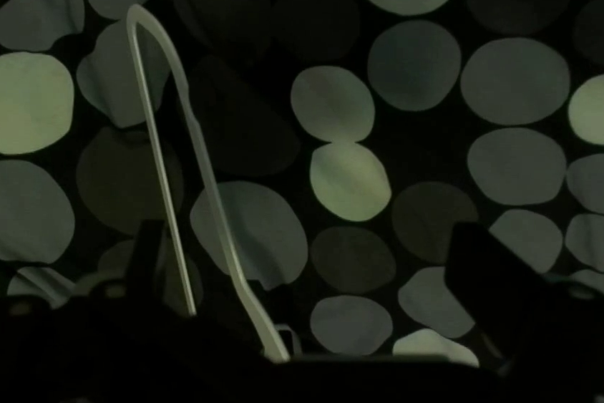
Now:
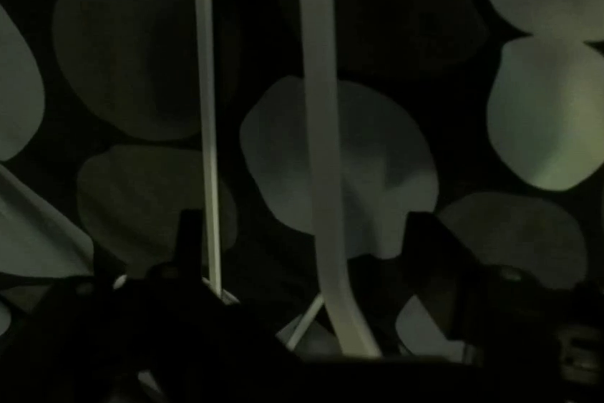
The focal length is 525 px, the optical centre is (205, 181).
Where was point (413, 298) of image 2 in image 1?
[319, 305]
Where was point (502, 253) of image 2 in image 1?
[352, 265]
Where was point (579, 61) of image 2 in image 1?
[355, 152]
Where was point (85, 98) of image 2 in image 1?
[98, 216]
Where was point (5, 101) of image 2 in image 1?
[50, 225]
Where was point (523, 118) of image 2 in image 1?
[335, 185]
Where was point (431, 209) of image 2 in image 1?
[306, 245]
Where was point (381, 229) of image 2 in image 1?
[283, 265]
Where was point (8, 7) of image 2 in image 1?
[50, 171]
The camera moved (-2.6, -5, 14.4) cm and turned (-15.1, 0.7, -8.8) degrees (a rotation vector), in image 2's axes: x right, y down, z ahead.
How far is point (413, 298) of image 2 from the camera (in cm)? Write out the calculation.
Match in image 1: (319, 305)
Lens distortion: small
Without the rotation = (319, 305) rotated by (15.1, -0.7, 8.8) degrees = (300, 180)
Disparity in y = 180 − 298 = -118 px
Pixels from centre = 180 − 181 = -1 px
Depth = (focal length × move down − pixels from centre × move ahead) / disparity = (525 × (-5) − (-1) × 14.4) / (-118) = (-2625 − (-14.4)) / (-118) = -2610.6 / (-118) = 22.1 cm
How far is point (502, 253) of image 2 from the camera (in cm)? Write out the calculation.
Match in image 1: (352, 265)
Lens distortion: small
Without the rotation = (352, 265) rotated by (15.1, -0.7, 8.8) degrees = (340, 147)
Disparity in x = 340 − 502 = -162 px
Pixels from centre = 340 − 205 = 135 px
Depth = (focal length × move right − pixels from centre × move ahead) / disparity = (525 × (-2.6) − 135 × 14.4) / (-162) = (-1365 − 1944) / (-162) = -3309 / (-162) = 20.4 cm
